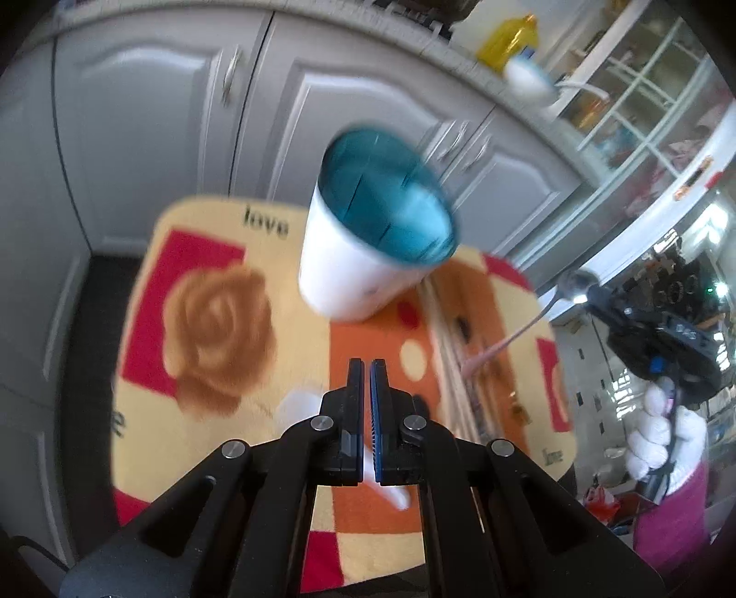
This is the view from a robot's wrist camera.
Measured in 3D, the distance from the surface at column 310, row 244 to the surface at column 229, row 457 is 17.3 cm.
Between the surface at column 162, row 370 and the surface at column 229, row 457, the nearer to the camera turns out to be the surface at column 229, row 457.
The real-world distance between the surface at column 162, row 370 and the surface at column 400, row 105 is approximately 53.6 cm.
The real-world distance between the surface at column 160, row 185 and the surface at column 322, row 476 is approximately 65.8 cm.
